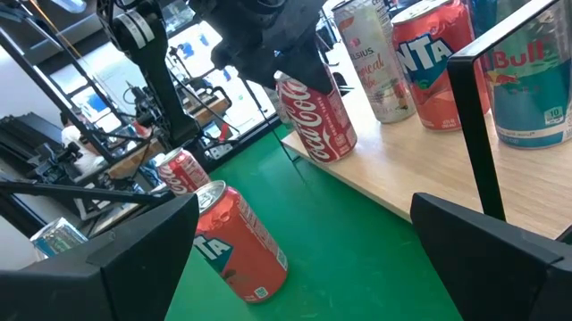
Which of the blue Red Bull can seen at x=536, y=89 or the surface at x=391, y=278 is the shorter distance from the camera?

blue Red Bull can seen at x=536, y=89

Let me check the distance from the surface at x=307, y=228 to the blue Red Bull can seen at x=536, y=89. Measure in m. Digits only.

0.257

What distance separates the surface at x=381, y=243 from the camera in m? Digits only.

0.286

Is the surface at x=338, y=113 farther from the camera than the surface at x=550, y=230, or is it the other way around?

surface at x=338, y=113

